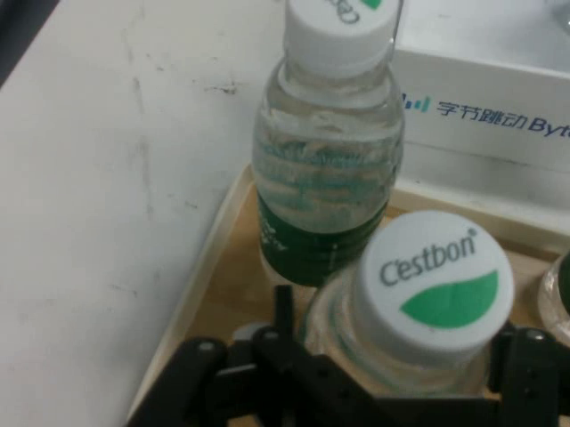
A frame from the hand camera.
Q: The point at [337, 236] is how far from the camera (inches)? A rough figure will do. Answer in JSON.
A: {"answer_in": 9}
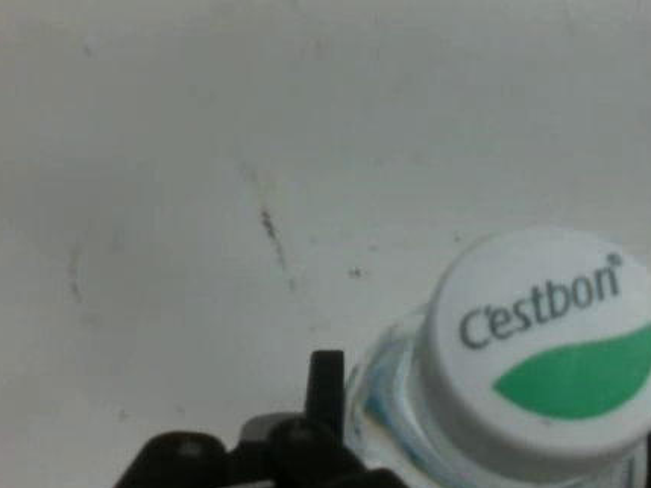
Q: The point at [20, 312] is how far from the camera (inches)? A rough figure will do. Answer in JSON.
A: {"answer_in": 21}
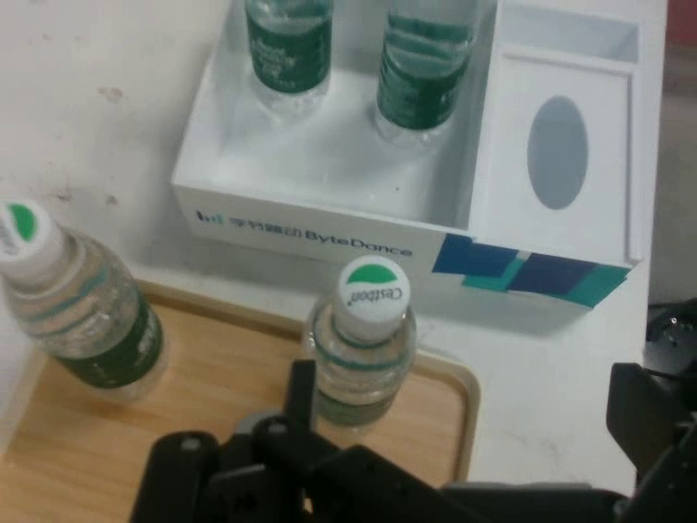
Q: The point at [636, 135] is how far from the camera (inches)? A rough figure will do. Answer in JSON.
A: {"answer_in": 18}
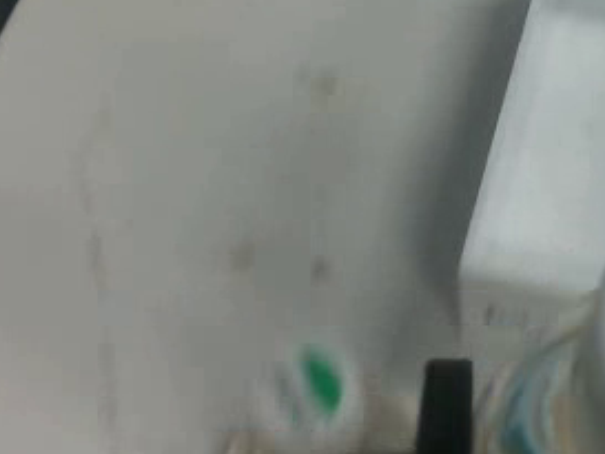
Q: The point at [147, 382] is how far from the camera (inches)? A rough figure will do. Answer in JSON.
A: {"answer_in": 23}
